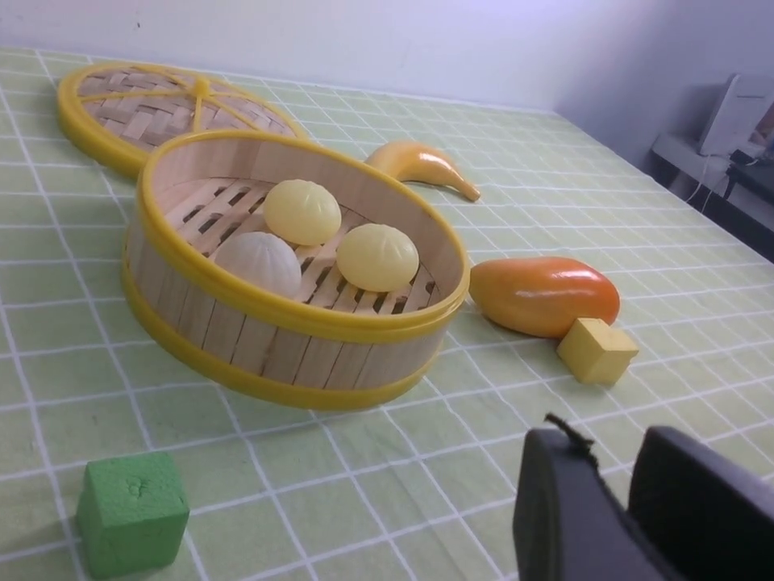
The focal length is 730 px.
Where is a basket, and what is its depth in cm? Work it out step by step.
Position in the image: (327, 349)
Edges: (136, 215), (445, 331)
Apparent span = sqrt((445 - 136)^2 + (331 - 215)^2) = 330 px
True span: about 18.8 cm
Distance = focal length * true span / apparent span = 730 * 18.8 / 330 = 41.6 cm
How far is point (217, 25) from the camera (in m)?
0.807
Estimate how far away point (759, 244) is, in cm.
137.9
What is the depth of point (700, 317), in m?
0.703
